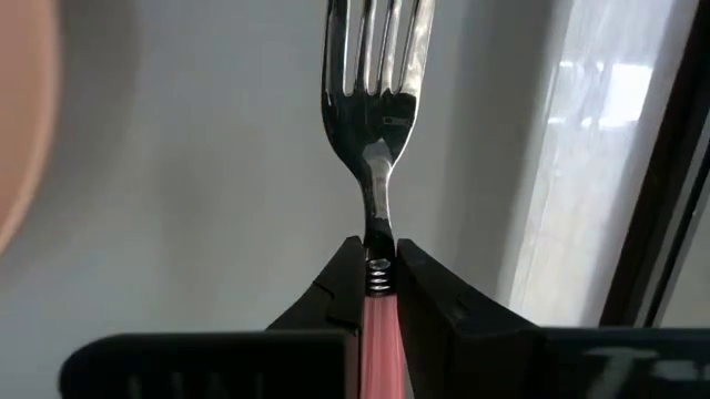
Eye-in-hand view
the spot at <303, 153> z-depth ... 16.3 cm
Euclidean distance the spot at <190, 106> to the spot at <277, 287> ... 9.6 cm
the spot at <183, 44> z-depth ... 13.9 cm
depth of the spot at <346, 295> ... 7.1 cm
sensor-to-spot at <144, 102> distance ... 14.3 cm
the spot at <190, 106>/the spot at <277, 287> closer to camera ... the spot at <190, 106>
